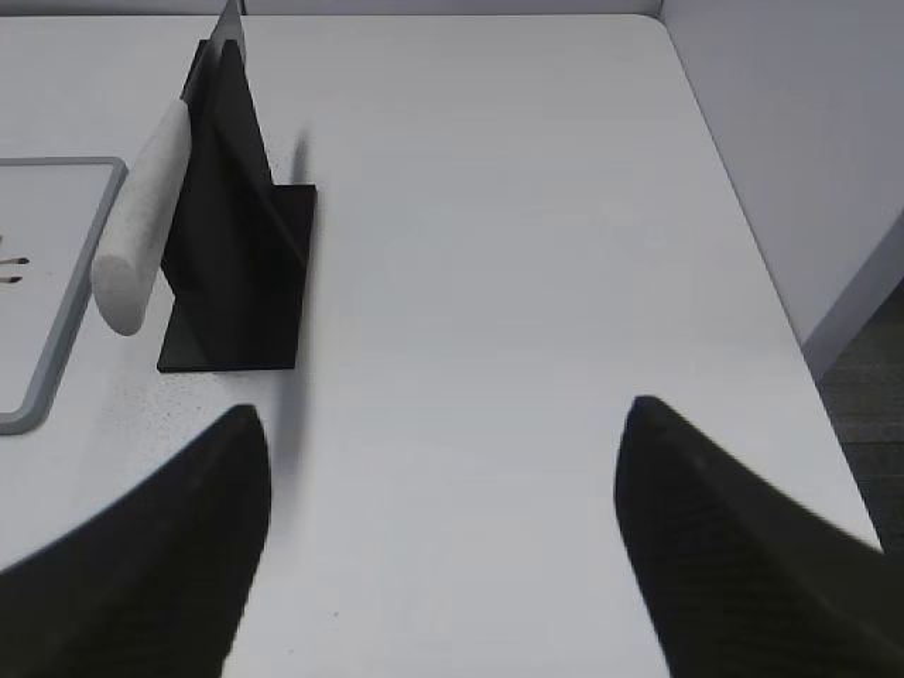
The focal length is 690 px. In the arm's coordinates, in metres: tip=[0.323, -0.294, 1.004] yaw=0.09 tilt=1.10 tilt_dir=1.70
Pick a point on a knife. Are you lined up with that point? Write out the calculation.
Knife: pixel (141, 239)
Where the gripper would land if lowered vertically: below the picture
Error right in the picture ≈ -0.121 m
Error up in the picture ≈ 0.135 m
Picture right, in the arm's axes = (cos(yaw), sin(yaw)) = (cos(0.09), sin(0.09)) = (0.996, 0.090)
Picture up, in the arm's axes = (-sin(yaw), cos(yaw)) = (-0.090, 0.996)
Move = error right · picture right + error up · picture up = -0.121 · (0.996, 0.090) + 0.135 · (-0.090, 0.996) = (-0.133, 0.124) m
New position = tip + move = (0.323, -0.294) + (-0.133, 0.124) = (0.190, -0.170) m
Distance to move = √((-0.133)² + 0.124²) = 0.182 m
Lined up (within 0.02 m)? 0.182 ≥ 0.02, so no
